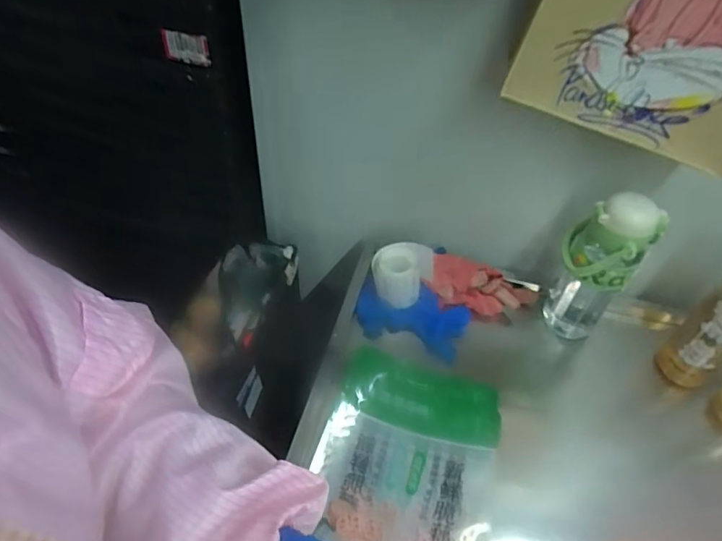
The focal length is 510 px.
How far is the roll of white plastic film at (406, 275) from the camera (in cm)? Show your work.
Endpoints: (403, 241), (403, 309)
True span ≈ 9.9 cm
Span in the image = 309 − 241 = 68 px
Distance = focal length × true span ÷ span in the image = 510 × 9.9 ÷ 68 = 74.2 cm
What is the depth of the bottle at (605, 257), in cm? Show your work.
Endpoints: (646, 196), (548, 327)
True span ≈ 22.1 cm
Span in the image = √((646 − 548)² + (327 − 196)²) = 164 px
Distance = focal length × true span ÷ span in the image = 510 × 22.1 ÷ 164 = 68.7 cm
